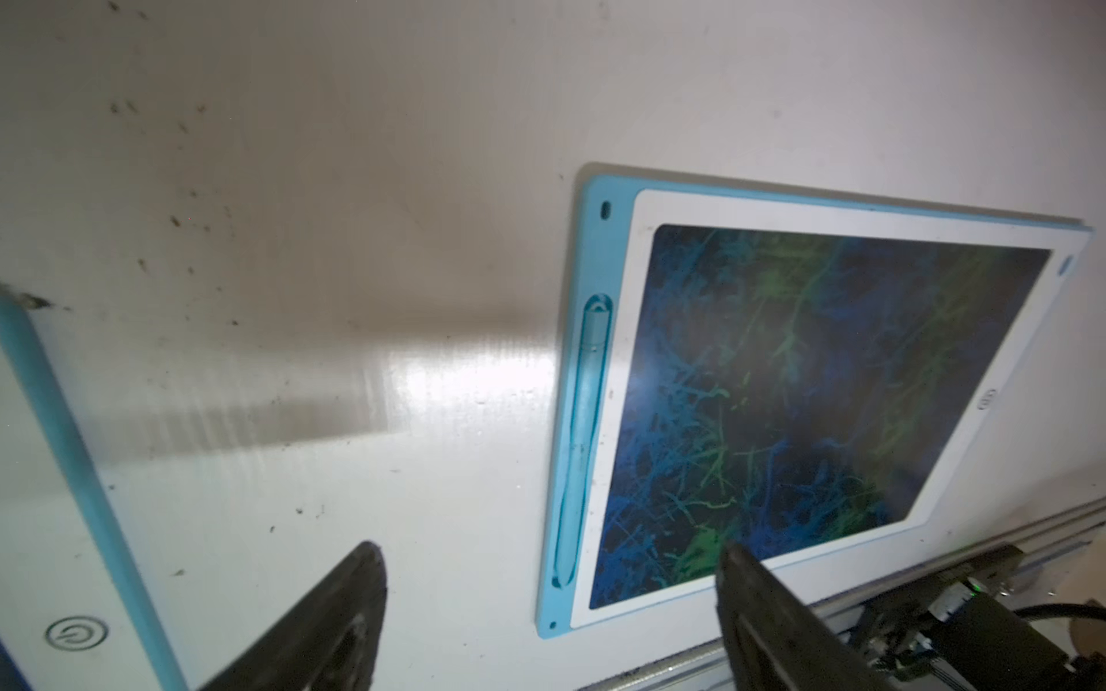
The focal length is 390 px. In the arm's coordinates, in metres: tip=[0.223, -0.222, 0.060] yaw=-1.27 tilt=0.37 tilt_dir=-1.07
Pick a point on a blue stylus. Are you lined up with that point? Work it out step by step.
Blue stylus: pixel (583, 430)
Spot straight below the gripper: (503, 443)
Error right in the image ≈ 0.028 m
Error up in the image ≈ 0.003 m
Image right, in the arm's axes = (cos(yaw), sin(yaw)) = (cos(-1.27), sin(-1.27)) = (0.296, -0.955)
Image up, in the arm's axes = (-sin(yaw), cos(yaw)) = (0.955, 0.296)
Move = error right × image right + error up × image up = 0.028 × (0.296, -0.955) + 0.003 × (0.955, 0.296) = (0.011, -0.026) m
Goal = tip + move = (0.223, -0.222) + (0.011, -0.026) = (0.234, -0.248) m
Distance to move = √(0.011² + (-0.026)²) = 0.028 m
Lined up (within 0.02 m)? 0.028 ≥ 0.02, so no
